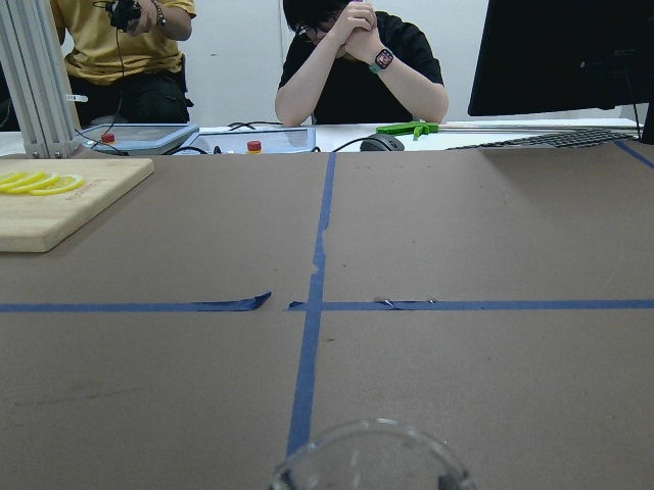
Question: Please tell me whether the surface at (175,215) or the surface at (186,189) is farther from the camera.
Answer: the surface at (186,189)

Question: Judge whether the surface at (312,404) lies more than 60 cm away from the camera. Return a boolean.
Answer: false

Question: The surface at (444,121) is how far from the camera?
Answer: 131.0 cm

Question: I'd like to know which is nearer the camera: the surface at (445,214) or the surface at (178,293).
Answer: the surface at (178,293)

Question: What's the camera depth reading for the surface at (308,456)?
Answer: 21.3 cm

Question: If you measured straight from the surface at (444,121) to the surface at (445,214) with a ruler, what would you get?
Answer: 92.0 cm

